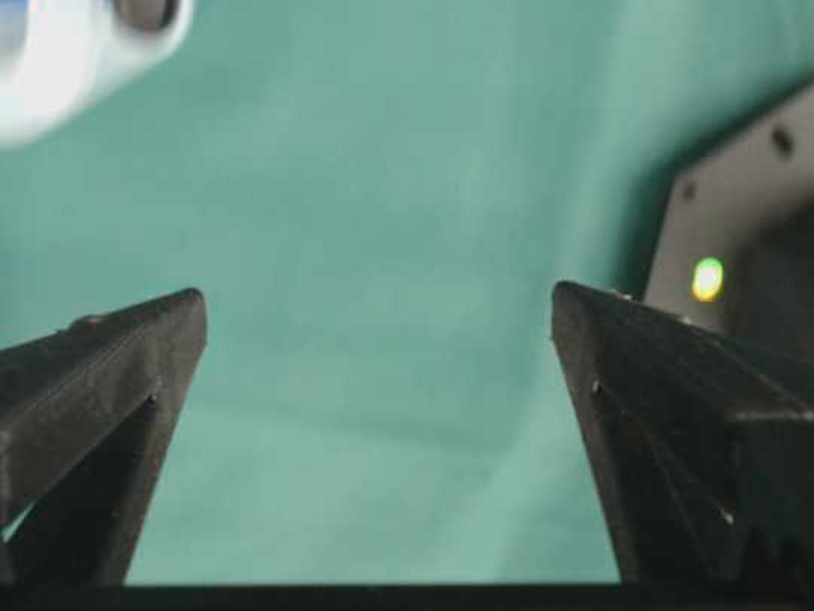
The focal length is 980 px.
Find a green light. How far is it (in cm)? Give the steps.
Pixel: (707, 279)
Edge pixels: (706, 257), (706, 300)
Apparent size = 300 - 257 = 43 px
Real size: about 1.8 cm
Distance = focal length * real size / apparent size = 980 * 1.8 / 43 = 41.0 cm
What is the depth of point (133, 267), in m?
0.419
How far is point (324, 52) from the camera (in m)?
0.394
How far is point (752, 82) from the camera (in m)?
0.396
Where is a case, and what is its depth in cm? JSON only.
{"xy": [39, 58], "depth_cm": 23.7}
